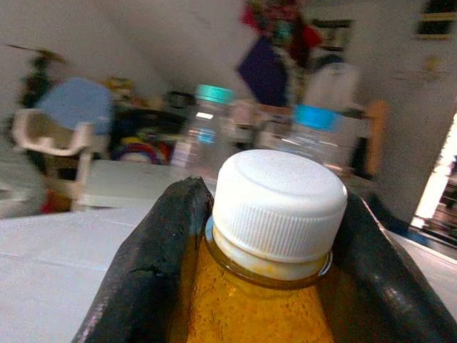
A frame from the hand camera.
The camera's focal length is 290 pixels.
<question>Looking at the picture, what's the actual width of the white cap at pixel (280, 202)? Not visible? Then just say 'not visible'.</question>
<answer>around 0.028 m</answer>
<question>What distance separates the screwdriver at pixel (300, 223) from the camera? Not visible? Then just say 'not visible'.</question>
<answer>not visible</answer>
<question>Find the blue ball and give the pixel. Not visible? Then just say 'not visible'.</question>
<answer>not visible</answer>
